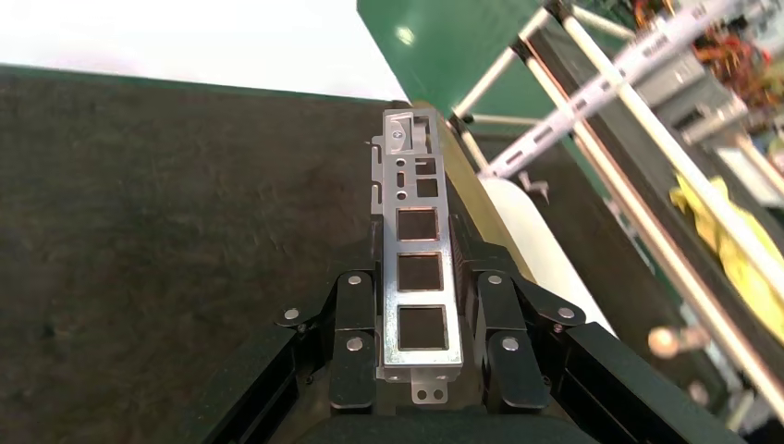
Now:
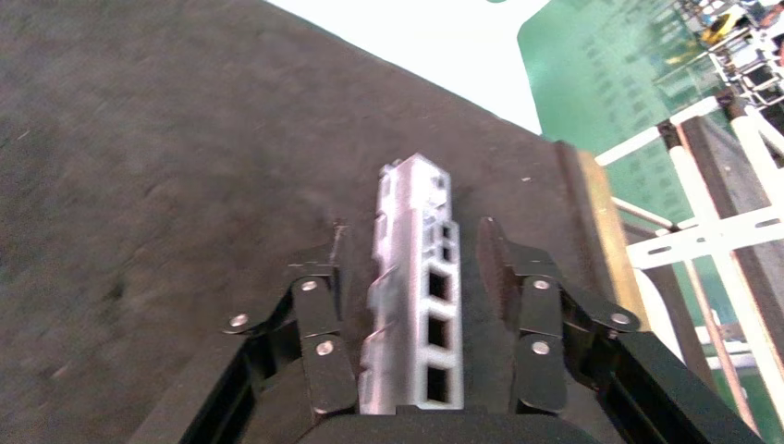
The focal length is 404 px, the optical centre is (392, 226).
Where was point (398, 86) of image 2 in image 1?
[231, 107]
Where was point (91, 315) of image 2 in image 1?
[38, 354]
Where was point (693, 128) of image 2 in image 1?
[538, 39]
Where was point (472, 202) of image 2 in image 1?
[321, 178]
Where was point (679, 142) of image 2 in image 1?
[530, 54]
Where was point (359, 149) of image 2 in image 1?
[210, 170]
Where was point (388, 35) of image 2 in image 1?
[229, 50]
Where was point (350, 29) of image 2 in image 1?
[190, 57]
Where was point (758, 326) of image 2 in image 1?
[628, 186]
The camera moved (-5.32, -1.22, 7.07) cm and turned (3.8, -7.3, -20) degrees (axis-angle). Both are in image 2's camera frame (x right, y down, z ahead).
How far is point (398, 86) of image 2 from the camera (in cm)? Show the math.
Match in image 1: (231, 107)
Lens distortion: small
Corrected for the turn = (231, 107) rotated by (-3.8, 7.3, 20) degrees = (332, 102)
Disparity in x = 332 - 398 = -66 px
Pixels from centre = 332 - 392 = -60 px
Depth = (focal length · move right - pixels from centre · move ahead) / disparity = (404 · (-5.32) - (-60) · 7.07) / (-66) = (-2149.28 - (-424.2)) / (-66) = -1725.08 / (-66) = 26.1 cm
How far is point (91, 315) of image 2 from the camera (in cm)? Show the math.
Match in image 1: (38, 354)
Lens distortion: small
Corrected for the turn = (38, 354) rotated by (-3.8, 7.3, 20) degrees = (92, 259)
Disparity in y = 259 - 315 = -56 px
Pixels from centre = 259 - 226 = 33 px
Depth = (focal length · move down - pixels from centre · move ahead) / disparity = (404 · (-1.22) - 33 · 7.07) / (-56) = (-492.88 - 233.31) / (-56) = -726.19 / (-56) = 13.0 cm
